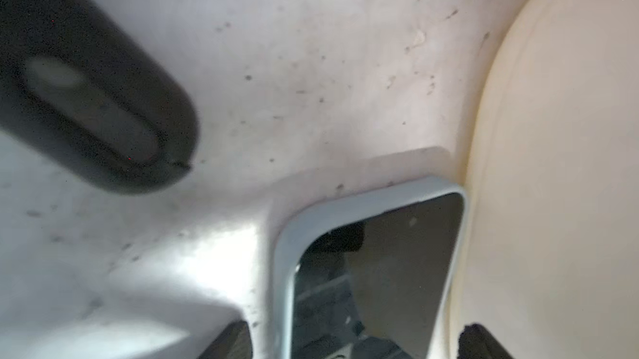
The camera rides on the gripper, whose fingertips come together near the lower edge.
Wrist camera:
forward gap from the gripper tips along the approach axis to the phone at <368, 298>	1.7 centimetres
